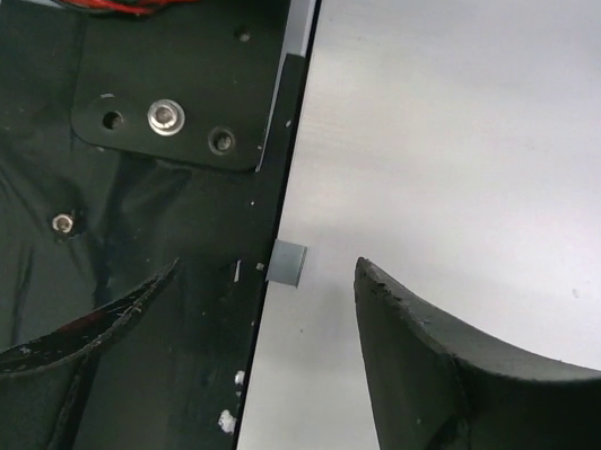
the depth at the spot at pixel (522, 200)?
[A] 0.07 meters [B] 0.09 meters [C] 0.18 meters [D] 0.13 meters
C
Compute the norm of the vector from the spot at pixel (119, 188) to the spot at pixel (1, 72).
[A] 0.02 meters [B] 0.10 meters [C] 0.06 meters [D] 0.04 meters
C
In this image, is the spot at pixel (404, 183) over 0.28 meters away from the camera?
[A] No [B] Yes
A
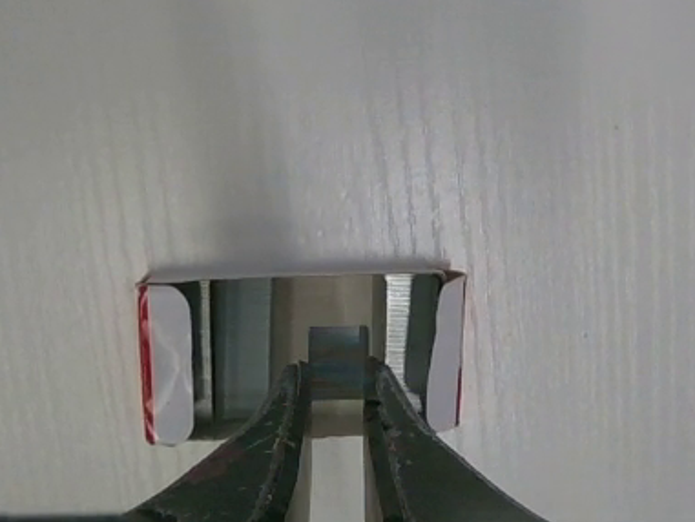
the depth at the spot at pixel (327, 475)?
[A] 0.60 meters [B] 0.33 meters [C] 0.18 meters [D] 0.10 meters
C
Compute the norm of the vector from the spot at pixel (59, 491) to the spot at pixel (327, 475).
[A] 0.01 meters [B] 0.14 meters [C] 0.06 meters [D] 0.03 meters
C
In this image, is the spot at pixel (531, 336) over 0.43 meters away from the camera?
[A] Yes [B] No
B
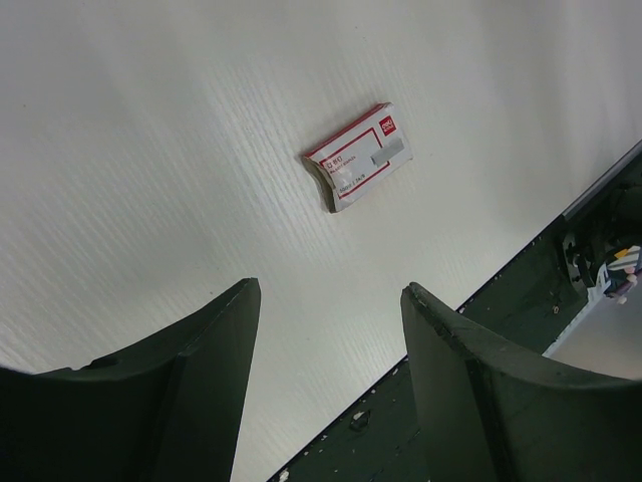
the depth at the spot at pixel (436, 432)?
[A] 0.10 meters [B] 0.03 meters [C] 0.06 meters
A
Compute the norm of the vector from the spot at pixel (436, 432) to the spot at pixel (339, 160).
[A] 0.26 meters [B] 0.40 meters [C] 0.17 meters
C
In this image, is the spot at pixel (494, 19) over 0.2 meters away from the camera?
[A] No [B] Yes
B
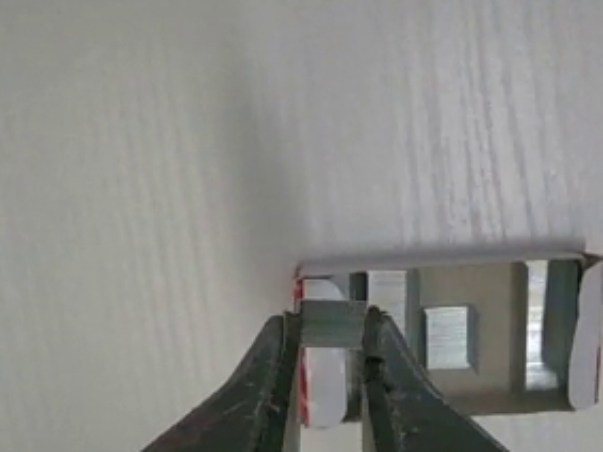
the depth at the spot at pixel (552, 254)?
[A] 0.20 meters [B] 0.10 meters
A
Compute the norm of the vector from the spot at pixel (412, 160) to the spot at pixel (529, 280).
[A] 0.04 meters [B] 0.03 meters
A
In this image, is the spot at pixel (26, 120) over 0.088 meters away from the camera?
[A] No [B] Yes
B
